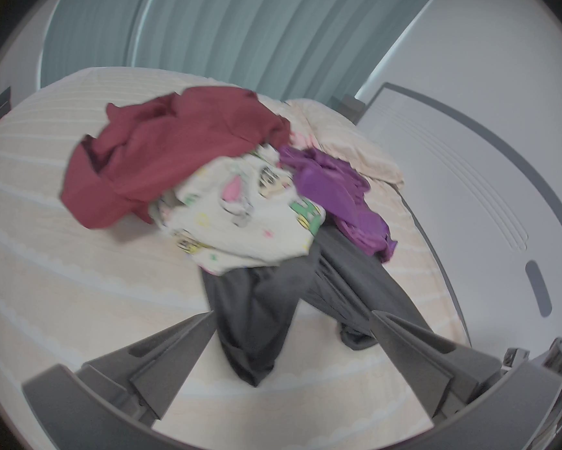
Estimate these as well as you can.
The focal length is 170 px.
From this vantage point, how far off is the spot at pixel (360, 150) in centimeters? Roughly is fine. 54 centimeters.
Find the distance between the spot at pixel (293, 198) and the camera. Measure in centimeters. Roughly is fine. 17 centimeters.
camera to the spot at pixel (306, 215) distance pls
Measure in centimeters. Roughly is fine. 16 centimeters.
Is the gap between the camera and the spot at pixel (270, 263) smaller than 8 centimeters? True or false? False.
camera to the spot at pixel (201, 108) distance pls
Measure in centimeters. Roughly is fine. 18 centimeters.
